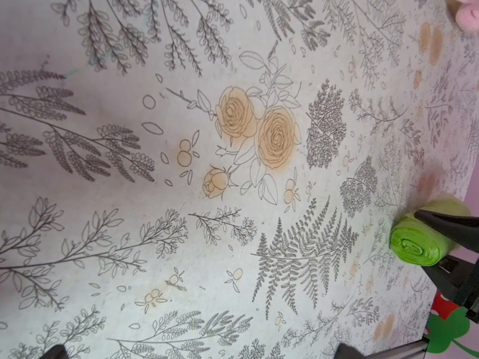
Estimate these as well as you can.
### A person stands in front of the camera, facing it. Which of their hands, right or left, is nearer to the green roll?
left

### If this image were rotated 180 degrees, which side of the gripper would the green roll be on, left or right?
left

